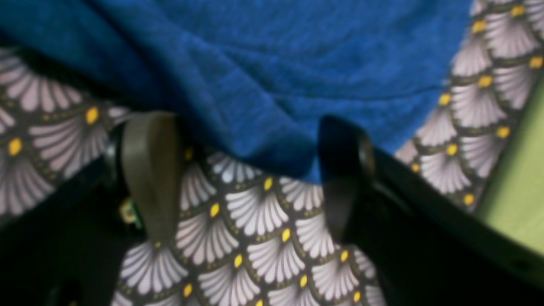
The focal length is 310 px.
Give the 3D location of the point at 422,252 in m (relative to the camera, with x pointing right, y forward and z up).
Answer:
(0.032, 0.068, -0.022)

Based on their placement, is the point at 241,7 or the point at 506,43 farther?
the point at 506,43

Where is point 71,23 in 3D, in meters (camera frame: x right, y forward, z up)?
(-0.067, 0.097, 0.043)

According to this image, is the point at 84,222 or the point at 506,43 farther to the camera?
the point at 506,43

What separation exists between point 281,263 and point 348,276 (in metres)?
0.04

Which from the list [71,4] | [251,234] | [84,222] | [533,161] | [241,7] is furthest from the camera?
[533,161]

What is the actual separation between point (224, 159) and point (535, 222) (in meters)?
0.22

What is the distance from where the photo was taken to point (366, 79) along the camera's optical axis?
0.13 metres

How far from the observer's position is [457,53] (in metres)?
0.16

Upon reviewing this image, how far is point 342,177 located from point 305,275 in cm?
8.7

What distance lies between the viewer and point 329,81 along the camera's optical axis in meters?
0.13

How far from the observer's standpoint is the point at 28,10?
0.300 feet

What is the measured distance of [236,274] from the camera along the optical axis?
144 mm

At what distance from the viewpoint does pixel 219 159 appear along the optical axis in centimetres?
13.1

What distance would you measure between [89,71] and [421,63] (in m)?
0.13

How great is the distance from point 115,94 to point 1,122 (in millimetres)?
38

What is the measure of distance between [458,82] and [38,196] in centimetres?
20.0

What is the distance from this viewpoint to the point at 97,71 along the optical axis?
0.10 meters

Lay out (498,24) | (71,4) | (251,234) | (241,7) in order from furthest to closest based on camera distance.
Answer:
(498,24) → (251,234) → (241,7) → (71,4)

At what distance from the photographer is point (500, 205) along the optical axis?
18.7cm

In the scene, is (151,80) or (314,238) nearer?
(151,80)

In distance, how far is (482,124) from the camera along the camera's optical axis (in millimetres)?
178

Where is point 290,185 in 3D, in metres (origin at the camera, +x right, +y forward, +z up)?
(0.008, 0.146, -0.016)
